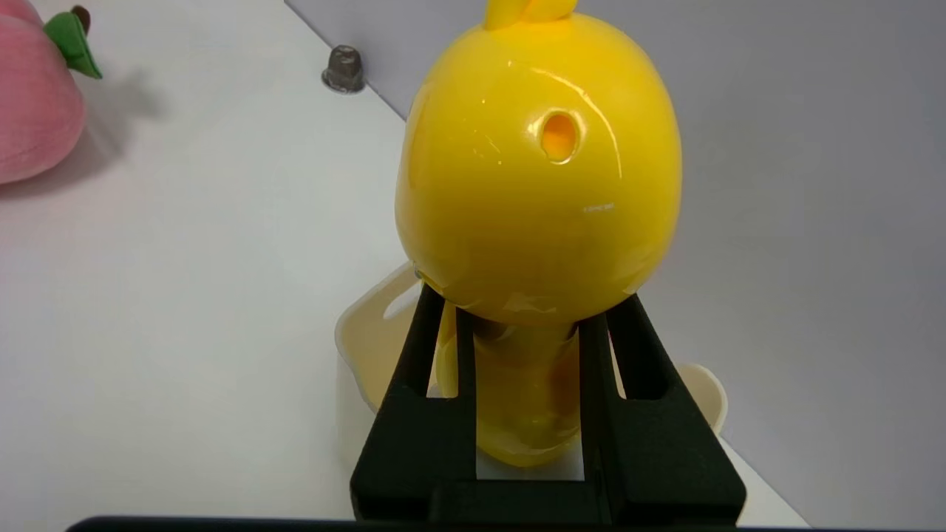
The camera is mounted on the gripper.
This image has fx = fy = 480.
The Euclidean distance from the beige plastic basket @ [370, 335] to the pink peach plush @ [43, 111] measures 22.1 cm.
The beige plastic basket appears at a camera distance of 16.4 cm.
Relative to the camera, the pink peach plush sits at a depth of 23.9 cm.
